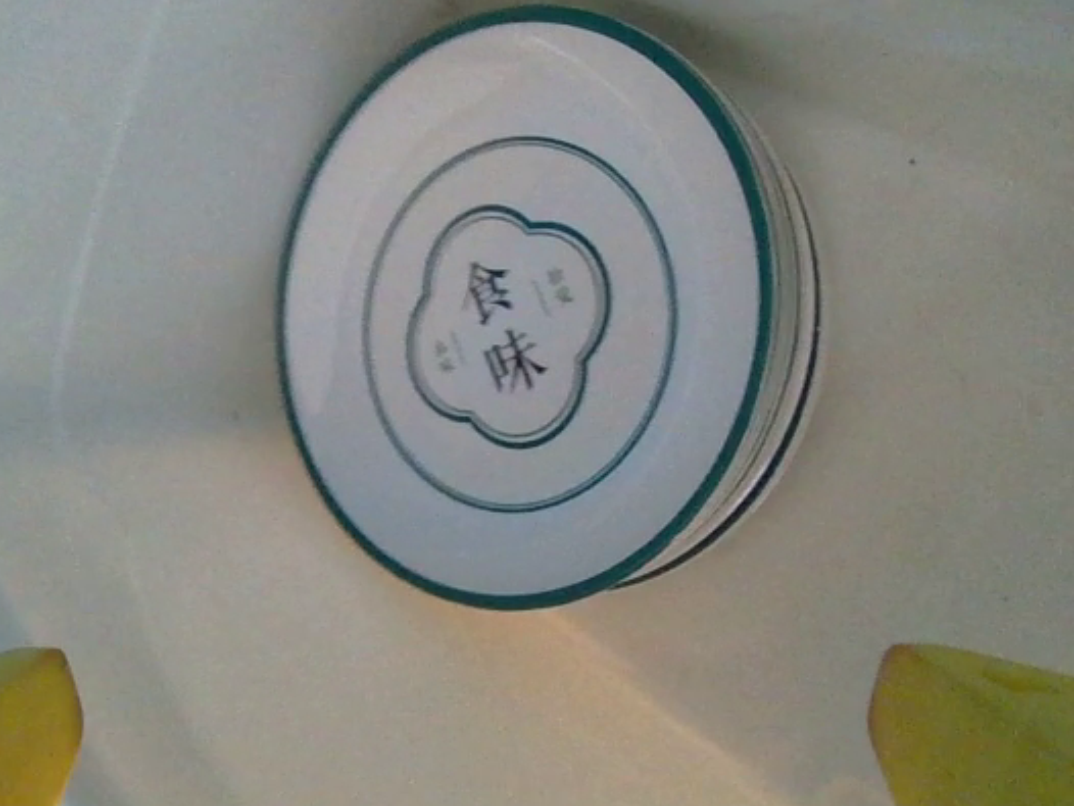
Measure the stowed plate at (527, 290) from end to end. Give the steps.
Actual size ≈ 17.6 cm
Edges: (470, 603), (585, 14)
Size in pixels = sqrt((585 - 470)^2 + (603 - 14)^2) = 600 px
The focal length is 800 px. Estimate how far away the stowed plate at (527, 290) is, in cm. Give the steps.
Distance from the camera = focal length * actual size / size in pixels = 800 * 17.6 / 600 = 23.5 cm
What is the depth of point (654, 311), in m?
0.224
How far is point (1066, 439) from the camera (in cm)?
20.5
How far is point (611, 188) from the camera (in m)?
0.231
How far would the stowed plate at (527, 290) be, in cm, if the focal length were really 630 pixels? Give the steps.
Distance from the camera = focal length * actual size / size in pixels = 630 * 17.6 / 600 = 18.5 cm
